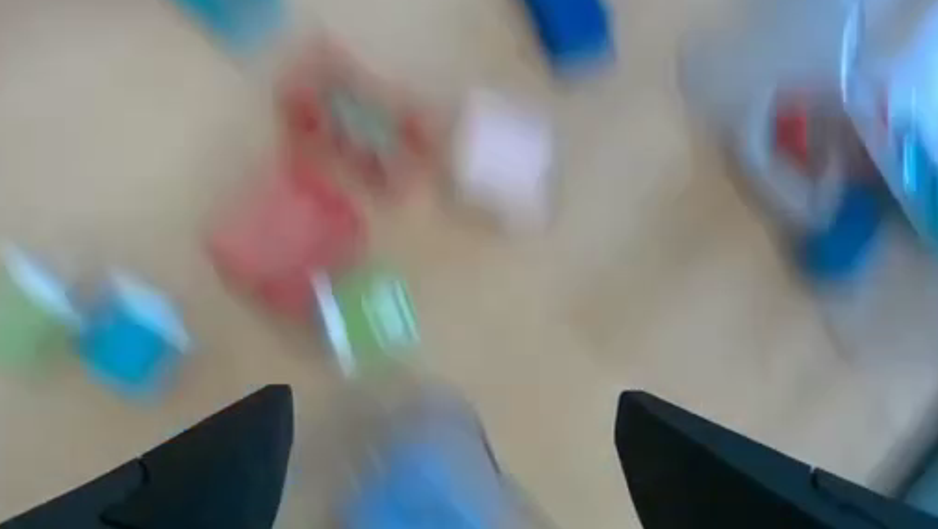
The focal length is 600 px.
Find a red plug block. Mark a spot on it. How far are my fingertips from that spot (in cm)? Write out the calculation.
Where the fingertips would meet: pixel (452, 413), depth ≈ 11.0 cm
Red plug block: pixel (290, 236), depth ≈ 25.0 cm
Forward = object depth - fingertip depth = 25.0 - 11.0 = 14.0 cm
Right of the fingertips ≈ -5.4 cm
Down from the fingertips ≈ -4.9 cm
Distance = sqrt(forward^2 + right^2 + down^2) = sqrt(14.0^2 + (-5.4)^2 + (-4.9)^2) = 15.8 cm
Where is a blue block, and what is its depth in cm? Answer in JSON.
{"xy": [562, 15], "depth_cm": 30.3}
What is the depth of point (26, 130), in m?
0.25
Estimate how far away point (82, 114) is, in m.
0.25
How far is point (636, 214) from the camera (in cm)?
32.7
